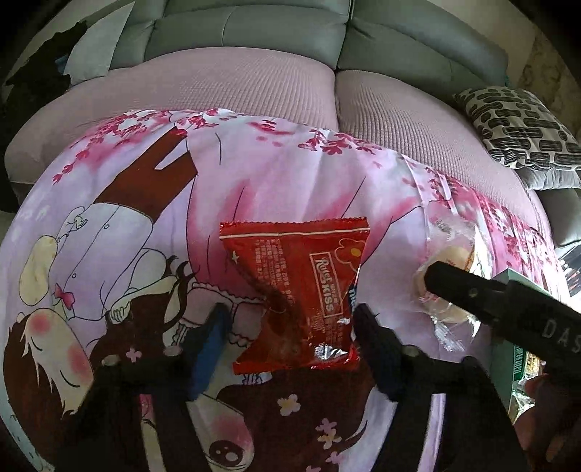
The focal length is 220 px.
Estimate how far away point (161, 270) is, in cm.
12.0
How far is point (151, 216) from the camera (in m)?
0.134
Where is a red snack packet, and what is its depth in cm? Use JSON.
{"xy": [301, 297], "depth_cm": 8.6}
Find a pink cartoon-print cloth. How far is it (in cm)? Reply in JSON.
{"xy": [152, 203], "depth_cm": 13.9}
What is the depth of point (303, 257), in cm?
9.5
